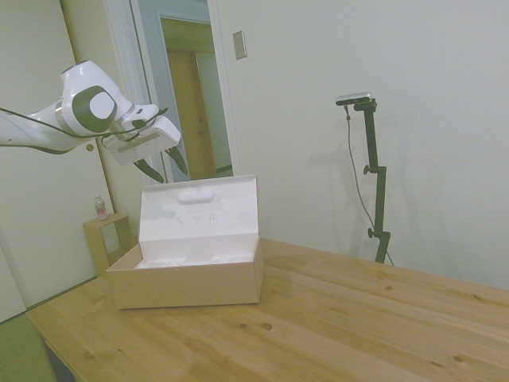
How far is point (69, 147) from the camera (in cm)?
68.2
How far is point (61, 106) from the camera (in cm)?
61.5
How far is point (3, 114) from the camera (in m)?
0.58
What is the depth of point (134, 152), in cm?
80.9
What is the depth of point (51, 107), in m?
0.64
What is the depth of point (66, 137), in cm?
64.4
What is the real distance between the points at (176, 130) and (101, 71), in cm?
20.3
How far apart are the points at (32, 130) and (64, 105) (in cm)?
9.0
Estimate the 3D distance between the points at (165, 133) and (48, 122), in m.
0.23
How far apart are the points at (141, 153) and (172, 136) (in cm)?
11.0
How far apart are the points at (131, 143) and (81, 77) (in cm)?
19.1
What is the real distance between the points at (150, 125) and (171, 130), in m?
0.05
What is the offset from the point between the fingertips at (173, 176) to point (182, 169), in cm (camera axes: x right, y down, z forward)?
3.4, -1.7, -3.9
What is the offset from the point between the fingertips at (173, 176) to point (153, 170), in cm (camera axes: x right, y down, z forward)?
-5.3, -1.5, -0.8
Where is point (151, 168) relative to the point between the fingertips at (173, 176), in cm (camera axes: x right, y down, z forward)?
-5.8, -2.1, -1.4
